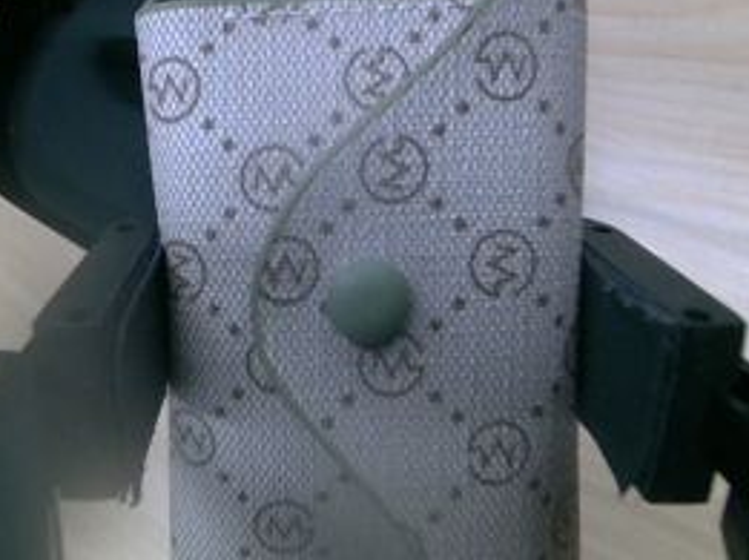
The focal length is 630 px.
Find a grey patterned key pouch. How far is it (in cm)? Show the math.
Position in the image: (365, 110)
Opposite edges: (165, 246), (578, 246)
Apparent span = 578 - 165 = 413 px
Physical span: about 5.3 cm
Distance = focal length * physical span / apparent span = 630 * 5.3 / 413 = 8.1 cm
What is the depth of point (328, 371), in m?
0.079
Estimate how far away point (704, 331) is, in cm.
6.5
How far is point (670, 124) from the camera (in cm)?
20.2
